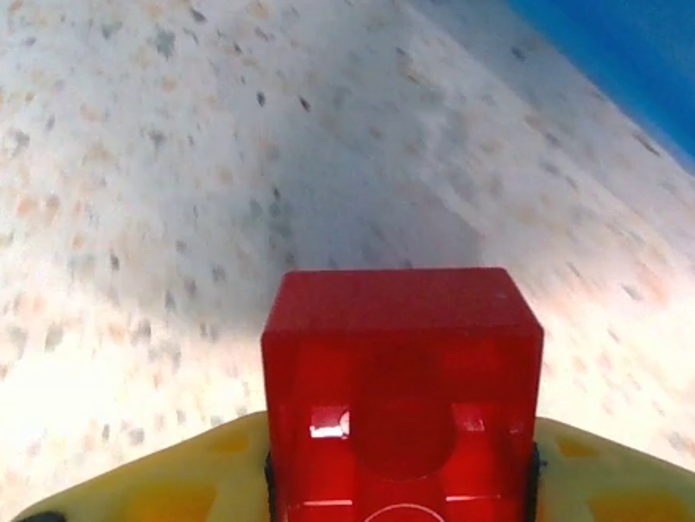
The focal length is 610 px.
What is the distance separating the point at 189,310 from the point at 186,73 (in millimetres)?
40

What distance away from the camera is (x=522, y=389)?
74mm

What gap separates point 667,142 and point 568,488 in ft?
0.155

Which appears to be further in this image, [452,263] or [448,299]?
[452,263]

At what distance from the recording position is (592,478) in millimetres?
69

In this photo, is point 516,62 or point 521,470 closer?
point 521,470

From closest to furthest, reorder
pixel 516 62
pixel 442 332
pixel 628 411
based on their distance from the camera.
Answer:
1. pixel 442 332
2. pixel 516 62
3. pixel 628 411

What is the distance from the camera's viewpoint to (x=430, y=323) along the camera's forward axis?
7.4 centimetres

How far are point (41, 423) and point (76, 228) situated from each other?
0.121 feet

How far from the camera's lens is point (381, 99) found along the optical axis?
101mm

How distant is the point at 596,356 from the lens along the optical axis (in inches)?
4.63

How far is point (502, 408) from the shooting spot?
0.075m

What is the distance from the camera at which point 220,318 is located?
0.111m

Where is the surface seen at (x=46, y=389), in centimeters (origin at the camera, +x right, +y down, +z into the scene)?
(-5.3, 2.2, 11.3)

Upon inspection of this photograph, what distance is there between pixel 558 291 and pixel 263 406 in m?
0.059

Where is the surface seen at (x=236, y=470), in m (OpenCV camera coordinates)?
(-0.013, 0.025, 0.074)

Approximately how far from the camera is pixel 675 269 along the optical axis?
0.113 m
